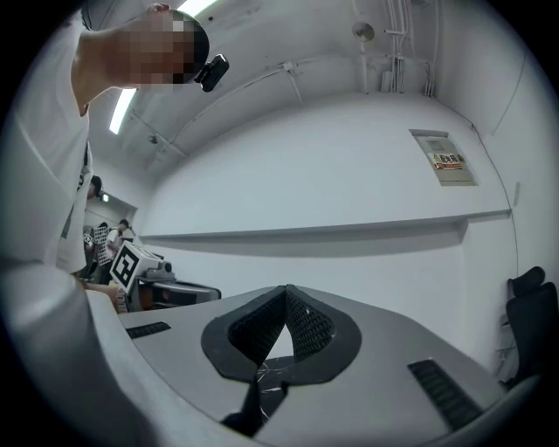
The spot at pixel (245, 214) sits 36.4 inches from the camera.
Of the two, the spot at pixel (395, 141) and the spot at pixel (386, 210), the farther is the spot at pixel (395, 141).
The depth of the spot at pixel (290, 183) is 34.8 inches.
